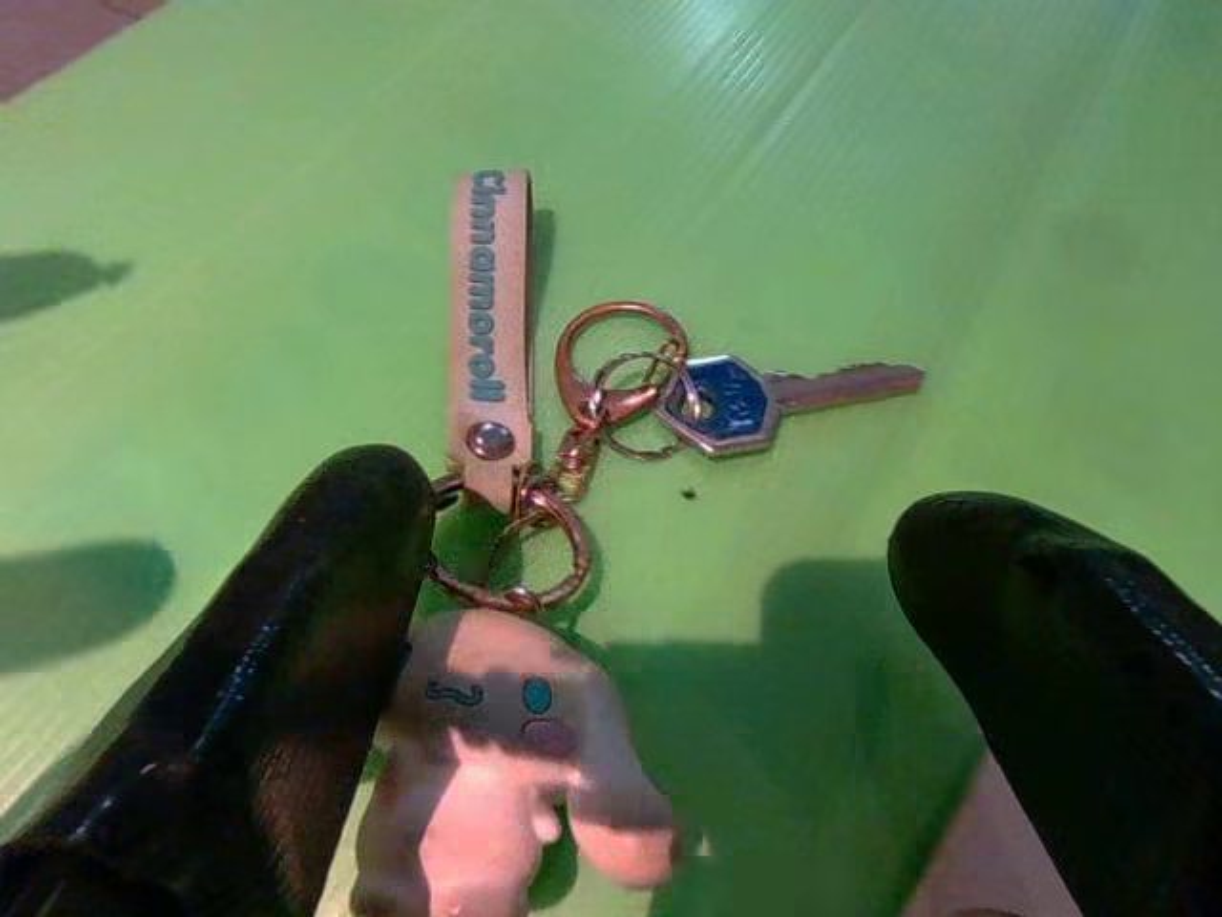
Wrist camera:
the tan strap located at (476, 306) width:
1.3 cm.
further back: the blue-headed key located at (764, 396) or the pink charm located at (501, 765):
The blue-headed key.
